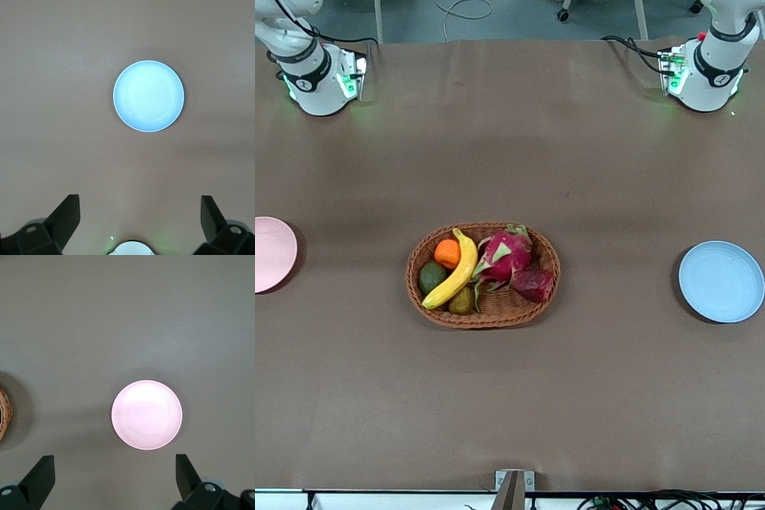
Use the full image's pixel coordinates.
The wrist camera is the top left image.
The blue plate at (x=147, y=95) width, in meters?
About 0.20 meters.
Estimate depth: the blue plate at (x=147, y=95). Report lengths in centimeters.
About 59 centimeters.
